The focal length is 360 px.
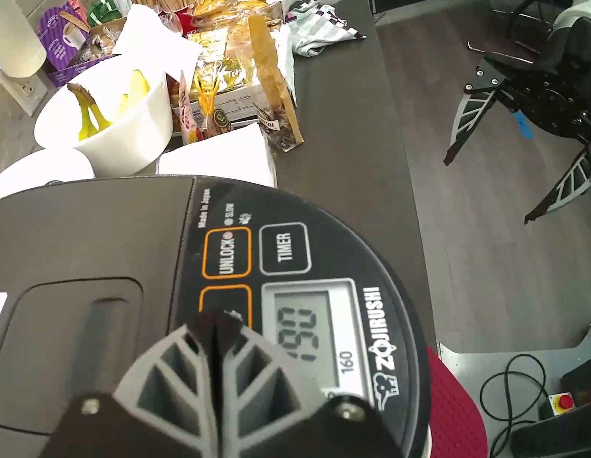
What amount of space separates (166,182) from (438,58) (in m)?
2.285

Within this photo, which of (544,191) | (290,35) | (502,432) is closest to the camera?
(290,35)

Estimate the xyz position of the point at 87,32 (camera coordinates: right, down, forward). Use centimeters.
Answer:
(-41.0, -40.9, 64.4)

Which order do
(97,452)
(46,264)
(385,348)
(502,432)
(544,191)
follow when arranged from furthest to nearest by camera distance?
(544,191) > (502,432) > (46,264) > (385,348) > (97,452)

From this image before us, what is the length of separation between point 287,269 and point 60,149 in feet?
1.394

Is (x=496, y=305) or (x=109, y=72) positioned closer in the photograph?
(x=109, y=72)

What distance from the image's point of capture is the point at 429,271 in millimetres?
1395

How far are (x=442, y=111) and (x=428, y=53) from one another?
1.657 ft

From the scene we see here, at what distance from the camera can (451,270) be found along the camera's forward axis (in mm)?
1389

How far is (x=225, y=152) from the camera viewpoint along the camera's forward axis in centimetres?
51.4

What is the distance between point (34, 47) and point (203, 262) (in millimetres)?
576

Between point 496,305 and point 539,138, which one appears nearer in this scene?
point 496,305

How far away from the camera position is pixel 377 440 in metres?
0.068

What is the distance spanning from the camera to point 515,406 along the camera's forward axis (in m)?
1.041

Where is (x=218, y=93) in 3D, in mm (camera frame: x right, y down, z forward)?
(-126, -234, 606)

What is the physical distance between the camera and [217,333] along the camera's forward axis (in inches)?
4.08

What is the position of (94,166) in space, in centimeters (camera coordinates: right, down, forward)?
(-27.9, -9.1, 46.8)

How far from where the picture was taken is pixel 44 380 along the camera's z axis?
0.104m

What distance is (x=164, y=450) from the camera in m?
0.060

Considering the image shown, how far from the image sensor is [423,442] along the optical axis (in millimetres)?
98

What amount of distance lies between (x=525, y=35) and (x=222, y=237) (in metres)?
2.659

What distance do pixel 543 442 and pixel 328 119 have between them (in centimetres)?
89.7

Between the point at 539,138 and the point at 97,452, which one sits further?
the point at 539,138
